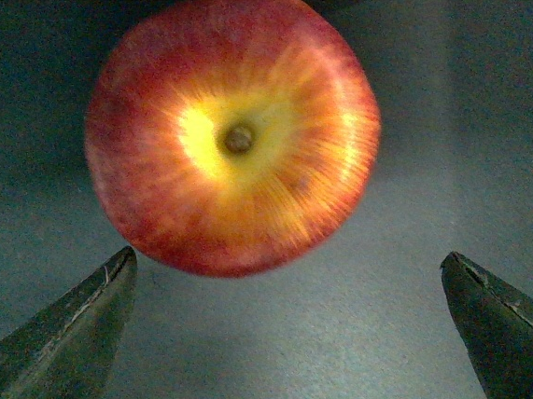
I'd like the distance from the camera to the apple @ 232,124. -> 85 mm
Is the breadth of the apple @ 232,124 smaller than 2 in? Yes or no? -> No
